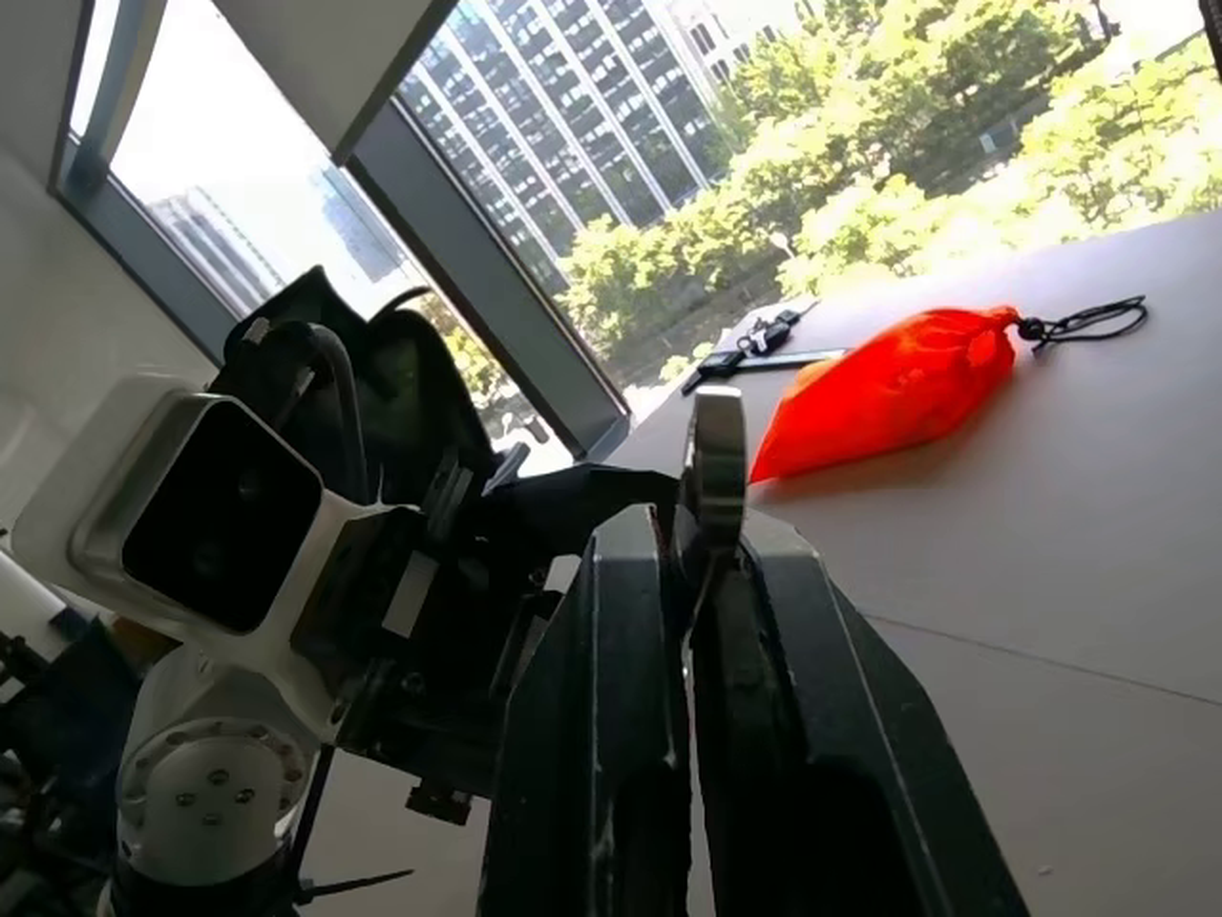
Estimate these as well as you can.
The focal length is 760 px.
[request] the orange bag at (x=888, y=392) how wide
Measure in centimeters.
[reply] Something like 8.2 centimeters.
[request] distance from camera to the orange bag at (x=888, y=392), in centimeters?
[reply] It's about 51.2 centimeters away.
